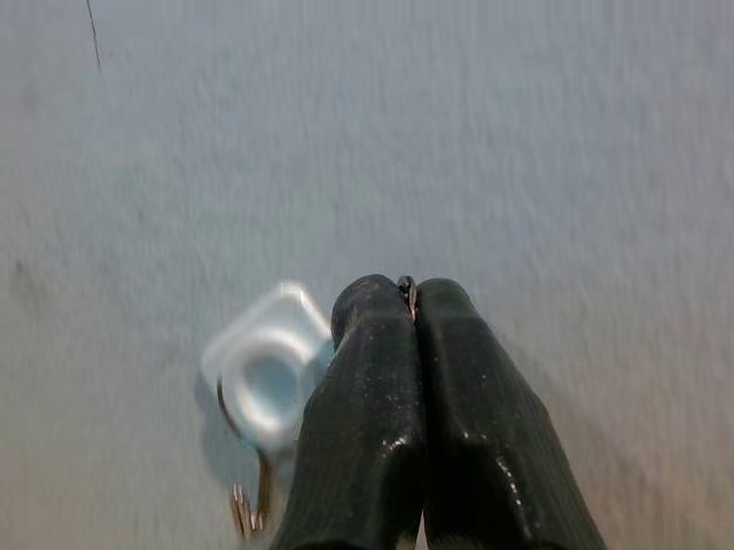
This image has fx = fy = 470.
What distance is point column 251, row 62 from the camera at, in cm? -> Approximately 13.0 cm.
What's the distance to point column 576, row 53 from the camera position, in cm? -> Around 10.0 cm.
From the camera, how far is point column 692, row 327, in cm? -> Around 9.6 cm.
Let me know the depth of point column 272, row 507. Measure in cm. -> I'd say 13.6 cm.
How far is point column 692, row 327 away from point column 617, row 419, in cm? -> About 2.6 cm, straight-line.
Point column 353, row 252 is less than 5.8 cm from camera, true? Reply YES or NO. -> NO
